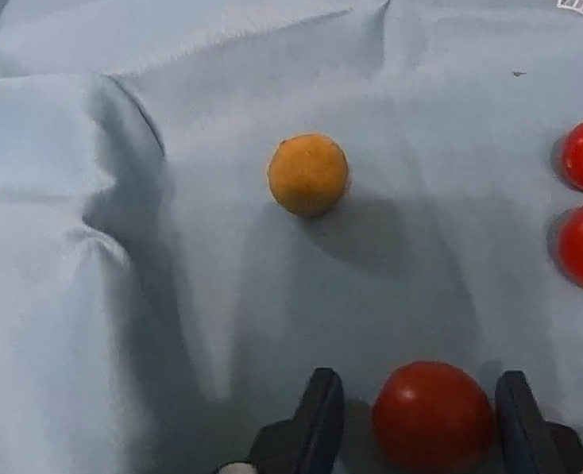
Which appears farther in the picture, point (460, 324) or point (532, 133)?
point (532, 133)

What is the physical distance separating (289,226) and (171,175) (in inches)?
1.95

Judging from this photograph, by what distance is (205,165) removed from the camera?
0.172 m

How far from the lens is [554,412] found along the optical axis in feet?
0.360

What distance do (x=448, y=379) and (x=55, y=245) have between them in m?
0.109

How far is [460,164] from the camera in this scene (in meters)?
0.158

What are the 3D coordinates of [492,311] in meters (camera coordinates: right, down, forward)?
(0.057, 0.021, 0.129)

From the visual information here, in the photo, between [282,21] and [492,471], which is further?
[282,21]

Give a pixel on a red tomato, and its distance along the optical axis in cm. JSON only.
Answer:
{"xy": [434, 416], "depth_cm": 9.7}

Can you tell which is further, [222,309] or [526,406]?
[222,309]

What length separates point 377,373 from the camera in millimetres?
126

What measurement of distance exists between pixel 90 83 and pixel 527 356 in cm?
16.8

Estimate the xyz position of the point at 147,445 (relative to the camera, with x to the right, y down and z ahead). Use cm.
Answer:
(-3.4, 4.4, 9.9)

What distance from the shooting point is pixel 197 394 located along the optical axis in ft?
0.417

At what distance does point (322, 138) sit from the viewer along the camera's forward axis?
14.4cm

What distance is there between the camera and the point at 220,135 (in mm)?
175

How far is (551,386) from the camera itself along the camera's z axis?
11.4 cm

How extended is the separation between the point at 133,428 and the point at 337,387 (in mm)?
49
